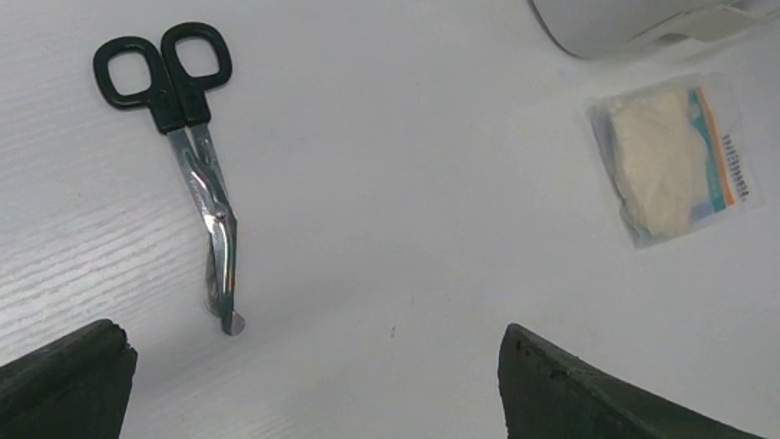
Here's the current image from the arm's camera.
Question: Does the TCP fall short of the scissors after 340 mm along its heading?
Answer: no

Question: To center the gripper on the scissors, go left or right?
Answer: left

